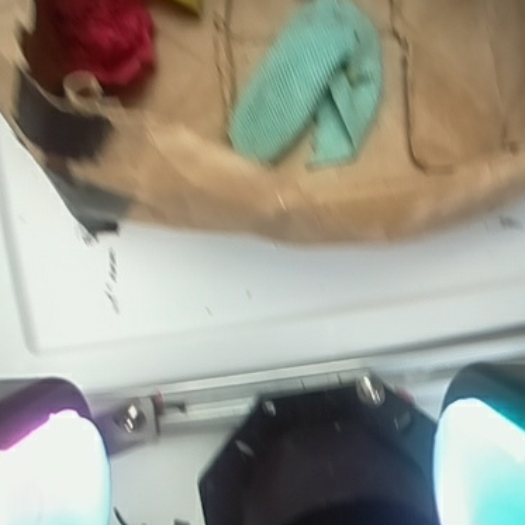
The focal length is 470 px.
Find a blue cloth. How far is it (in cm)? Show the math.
Position in the image: (320, 76)
Opposite edges: (277, 159), (365, 17)
Size in pixels = √((365 - 277)² + (159 - 17)²) = 167 px
Real size ≈ 9.1 cm
Depth = focal length · real size / size in pixels = 470 · 9.1 / 167 = 25.6 cm
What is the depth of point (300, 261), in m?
0.278
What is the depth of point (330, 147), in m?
0.265
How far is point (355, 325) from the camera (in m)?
0.276
